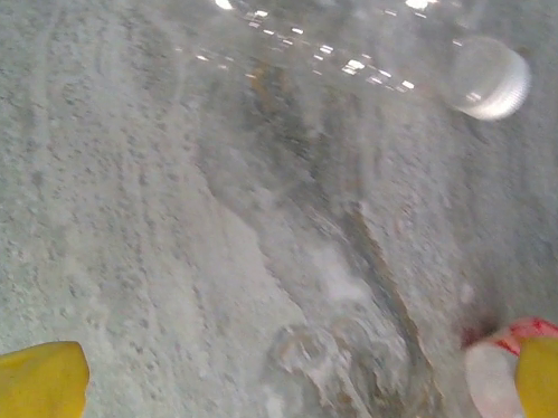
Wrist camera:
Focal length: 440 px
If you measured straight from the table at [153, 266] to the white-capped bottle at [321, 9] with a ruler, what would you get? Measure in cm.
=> About 11.9 centimetres apart.
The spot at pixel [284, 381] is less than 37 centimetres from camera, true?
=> yes
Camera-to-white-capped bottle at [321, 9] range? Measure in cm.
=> The white-capped bottle at [321, 9] sits about 17.2 centimetres away.
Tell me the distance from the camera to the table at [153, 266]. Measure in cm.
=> Approximately 16.2 centimetres.
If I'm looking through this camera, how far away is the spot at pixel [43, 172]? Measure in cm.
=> Estimated at 14.3 centimetres.
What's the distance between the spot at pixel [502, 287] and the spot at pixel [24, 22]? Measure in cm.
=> Straight line: 25.0 centimetres.
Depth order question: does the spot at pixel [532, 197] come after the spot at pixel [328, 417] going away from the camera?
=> yes
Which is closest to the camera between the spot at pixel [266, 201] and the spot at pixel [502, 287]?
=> The spot at pixel [266, 201], it seems.
